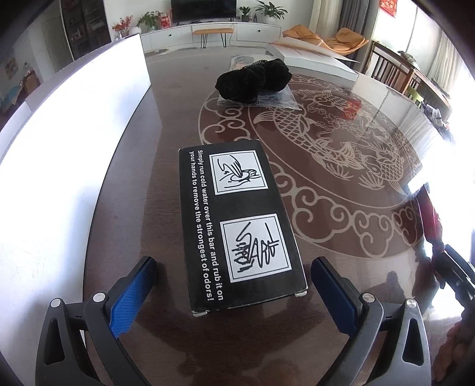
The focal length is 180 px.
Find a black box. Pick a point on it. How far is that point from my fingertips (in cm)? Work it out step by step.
Where the fingertips would meet: at (232, 254), depth ≈ 13.1 cm
Black box: at (243, 257), depth ≈ 8.4 cm
Ahead = object depth - fingertip depth = 8.4 - 13.1 = -4.7 cm
Right of the fingertips ≈ 0.5 cm
Down from the fingertips ≈ -1.1 cm
Total distance = √(ahead² + right² + down²) = √((-4.7)² + 0.5² + (-1.1)²) = 4.9 cm
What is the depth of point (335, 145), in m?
0.172
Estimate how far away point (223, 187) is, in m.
0.101
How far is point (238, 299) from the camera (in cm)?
7.5
